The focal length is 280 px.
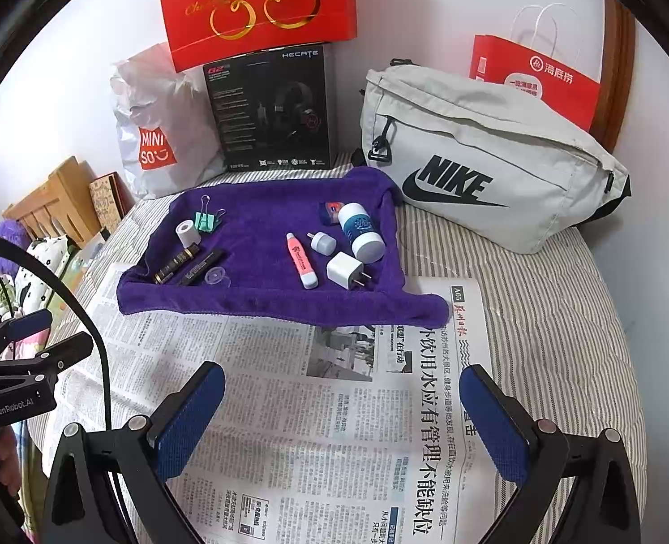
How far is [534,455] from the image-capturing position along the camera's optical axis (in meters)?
0.048

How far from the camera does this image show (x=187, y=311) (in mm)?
286

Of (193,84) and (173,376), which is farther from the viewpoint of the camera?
(193,84)

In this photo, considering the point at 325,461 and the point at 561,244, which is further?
the point at 561,244

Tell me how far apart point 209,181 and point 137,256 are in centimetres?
21.0

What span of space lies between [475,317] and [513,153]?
0.203 meters

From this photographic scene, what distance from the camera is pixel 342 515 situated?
151 mm

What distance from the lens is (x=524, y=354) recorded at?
0.228m

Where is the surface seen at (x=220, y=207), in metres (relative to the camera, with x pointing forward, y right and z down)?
(0.410, -0.183, -0.105)

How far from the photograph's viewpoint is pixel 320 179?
38.8 cm

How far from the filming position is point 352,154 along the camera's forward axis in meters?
0.494

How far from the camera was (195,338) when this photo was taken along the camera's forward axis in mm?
268

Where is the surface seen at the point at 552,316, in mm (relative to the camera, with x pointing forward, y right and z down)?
(253, 262, 50)

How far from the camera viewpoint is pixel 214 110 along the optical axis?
1.305 feet

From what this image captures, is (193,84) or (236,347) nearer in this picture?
(236,347)

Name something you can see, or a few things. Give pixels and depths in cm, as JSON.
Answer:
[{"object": "matt white plastic charger plug", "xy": [346, 269], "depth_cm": 27.8}, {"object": "white bottle", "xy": [360, 231], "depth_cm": 30.2}, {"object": "smooth pink plastic pen", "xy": [302, 260], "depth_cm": 30.9}, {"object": "grey fabric pouch", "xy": [485, 159], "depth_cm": 27.9}]

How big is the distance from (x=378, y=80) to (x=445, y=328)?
323mm

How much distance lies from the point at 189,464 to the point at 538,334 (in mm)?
379
